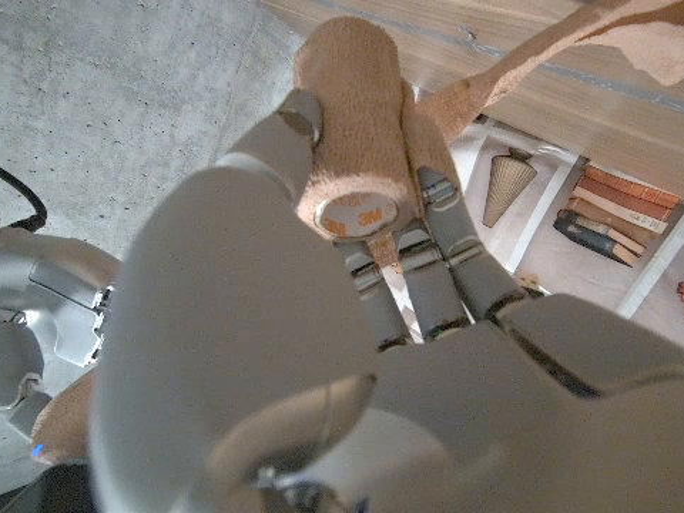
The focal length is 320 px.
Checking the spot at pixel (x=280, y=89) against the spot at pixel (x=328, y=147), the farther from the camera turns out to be the spot at pixel (x=280, y=89).
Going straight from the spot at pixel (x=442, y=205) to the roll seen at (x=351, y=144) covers 4 centimetres.
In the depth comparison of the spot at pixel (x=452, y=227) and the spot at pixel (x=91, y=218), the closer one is the spot at pixel (x=452, y=227).
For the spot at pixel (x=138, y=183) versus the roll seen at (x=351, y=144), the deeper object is the spot at pixel (x=138, y=183).
